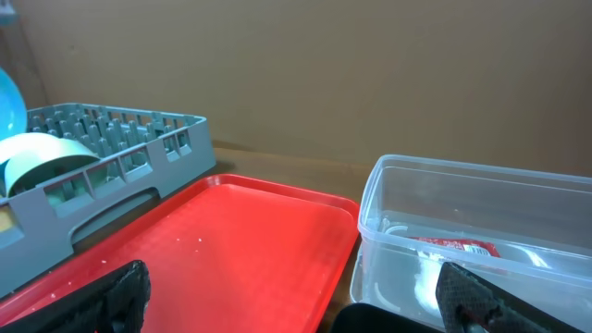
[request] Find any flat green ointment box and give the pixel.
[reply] Can't see any flat green ointment box.
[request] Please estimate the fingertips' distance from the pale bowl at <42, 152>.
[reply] Around 43 cm.
